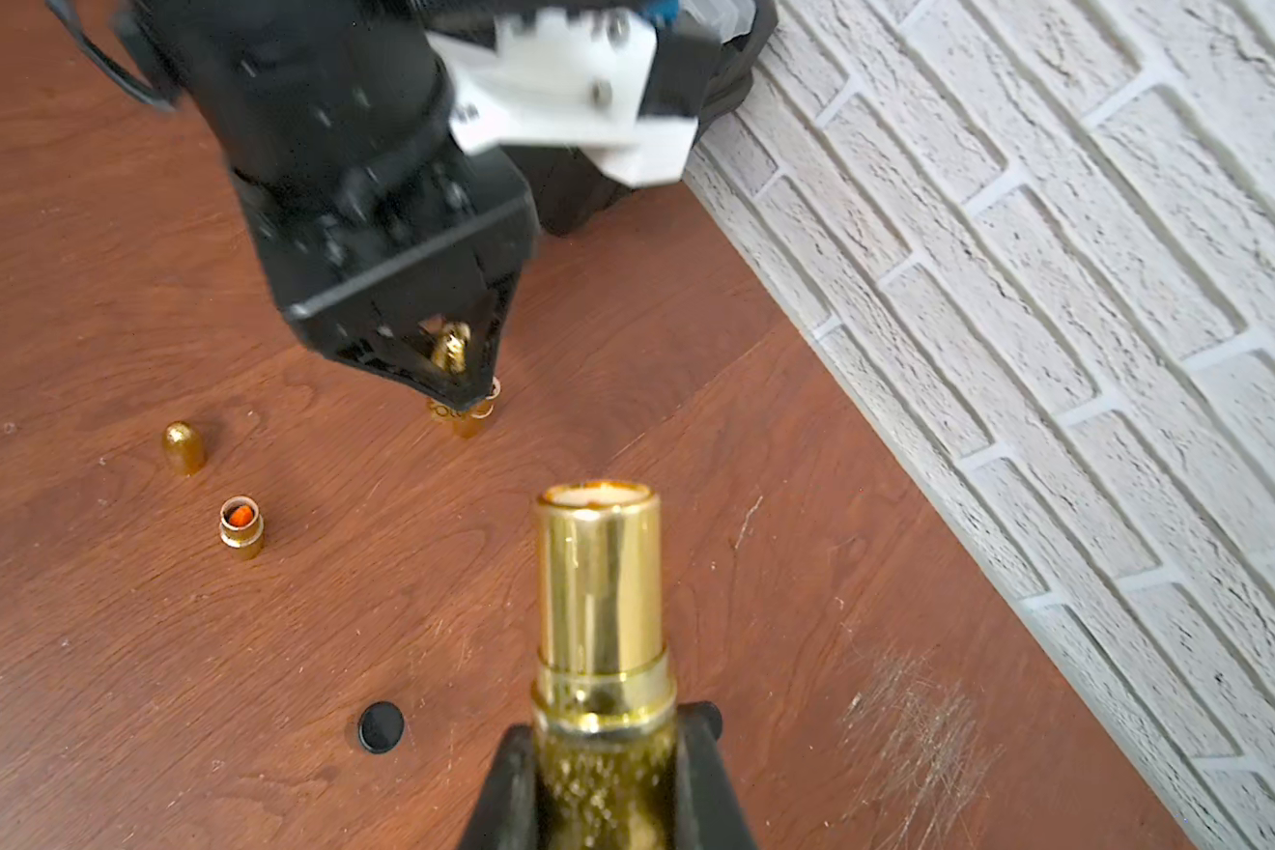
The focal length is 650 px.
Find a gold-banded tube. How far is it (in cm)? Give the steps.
Location: (605, 677)
Edge pixels: (534, 733), (673, 733)
Size in the image = 673 − 534 = 139 px
Physical size ≈ 1.6 cm
Depth = focal length × physical size ÷ size in the image = 650 × 1.6 ÷ 139 = 7.5 cm
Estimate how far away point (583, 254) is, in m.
0.55
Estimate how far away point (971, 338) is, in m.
0.55
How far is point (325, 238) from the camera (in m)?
0.15
